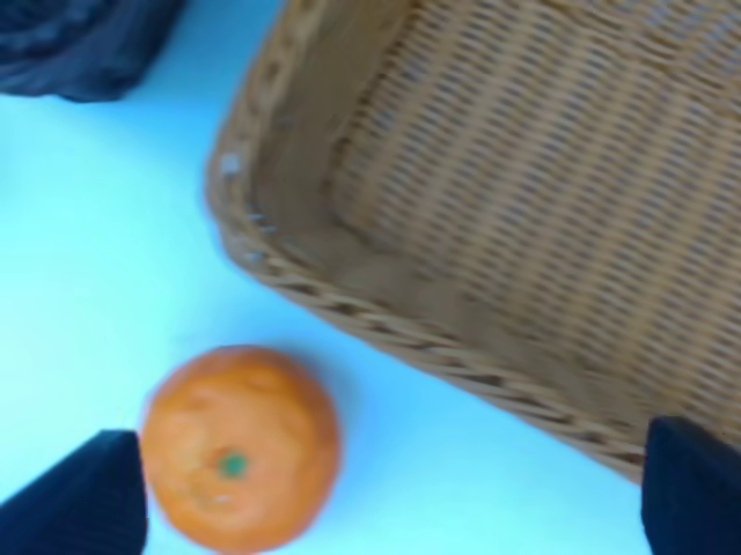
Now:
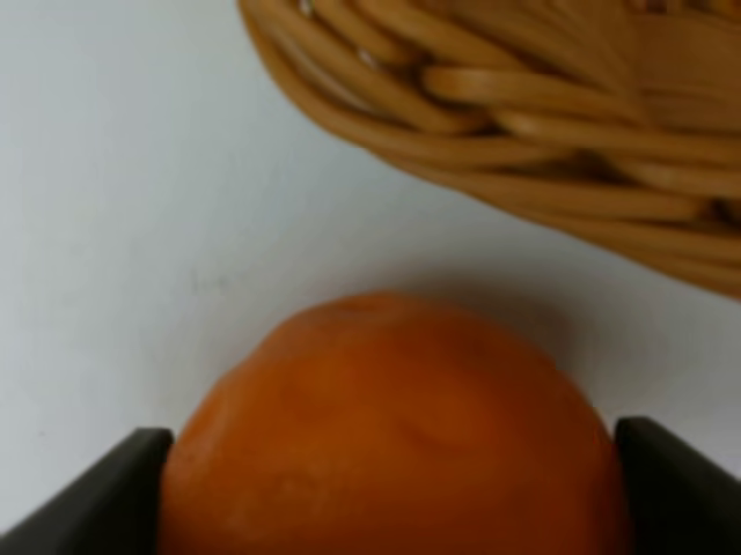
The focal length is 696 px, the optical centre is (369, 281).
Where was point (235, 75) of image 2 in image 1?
[211, 248]
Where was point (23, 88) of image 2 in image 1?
[116, 239]
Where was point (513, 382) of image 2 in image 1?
[294, 375]
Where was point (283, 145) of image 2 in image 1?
[226, 280]
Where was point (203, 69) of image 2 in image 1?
[197, 244]
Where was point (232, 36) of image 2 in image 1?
[213, 232]
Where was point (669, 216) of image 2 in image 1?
[324, 305]
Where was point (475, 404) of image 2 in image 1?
[276, 377]
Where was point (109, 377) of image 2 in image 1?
[121, 376]
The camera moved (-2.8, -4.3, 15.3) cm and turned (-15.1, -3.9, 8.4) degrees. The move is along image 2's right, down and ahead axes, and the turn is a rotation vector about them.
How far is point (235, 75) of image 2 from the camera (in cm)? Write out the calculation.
Same point in image 1: (211, 248)
Lens distortion: small
Without the rotation = (211, 248) rotated by (15.1, 3.9, -8.4) degrees = (237, 81)
Disparity in y = 81 - 75 = 6 px, too small to triangulate
Estimated depth ≈ 12.6 cm
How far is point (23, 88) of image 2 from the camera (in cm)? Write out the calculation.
Same point in image 1: (116, 239)
Lens distortion: small
Without the rotation = (116, 239) rotated by (15.1, 3.9, -8.4) degrees = (141, 87)
Disparity in x = 141 - 23 = 118 px
Pixels from centre = 141 - 369 = -228 px
Depth = (focal length · move right - pixels from centre · move ahead) / disparity = (696 · (-2.8) - (-228) · 15.3) / 118 = (-1948.8 - (-3488.4)) / 118 = 1539.6 / 118 = 13.0 cm
